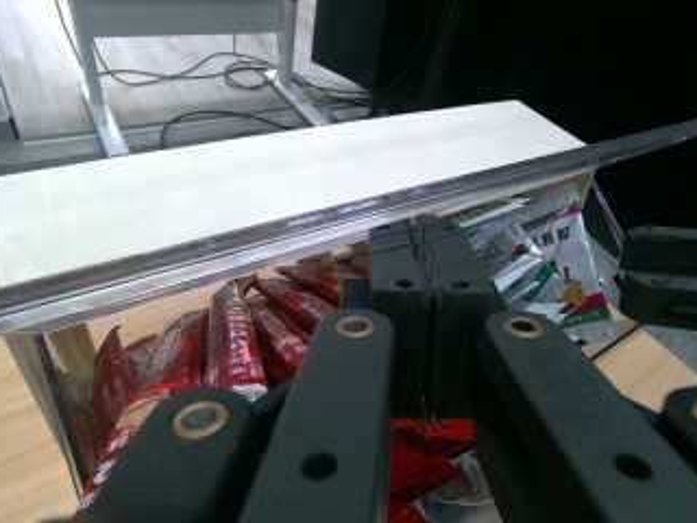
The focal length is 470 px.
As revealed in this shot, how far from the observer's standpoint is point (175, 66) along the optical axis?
2.18m

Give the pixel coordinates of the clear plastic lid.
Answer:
(356, 212)

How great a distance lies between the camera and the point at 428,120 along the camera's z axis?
0.24 m

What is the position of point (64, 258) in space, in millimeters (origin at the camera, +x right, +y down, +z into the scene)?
(-82, -1, 142)

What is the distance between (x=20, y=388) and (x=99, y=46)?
7.418ft

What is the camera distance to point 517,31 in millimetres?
1288

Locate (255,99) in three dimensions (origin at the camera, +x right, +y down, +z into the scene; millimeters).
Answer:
(-401, -711, 2100)

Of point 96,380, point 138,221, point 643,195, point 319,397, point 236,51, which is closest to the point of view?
point 319,397

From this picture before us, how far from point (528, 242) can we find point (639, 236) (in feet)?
0.17

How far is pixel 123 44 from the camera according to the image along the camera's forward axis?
2239mm

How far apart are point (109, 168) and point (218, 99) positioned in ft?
6.68

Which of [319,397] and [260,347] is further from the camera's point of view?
[260,347]

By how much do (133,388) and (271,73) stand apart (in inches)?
92.39

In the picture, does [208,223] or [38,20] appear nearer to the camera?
[208,223]

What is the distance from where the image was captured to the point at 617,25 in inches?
42.37

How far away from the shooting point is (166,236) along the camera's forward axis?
153 millimetres

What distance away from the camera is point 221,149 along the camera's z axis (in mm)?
194

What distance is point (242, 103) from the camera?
2.05 metres
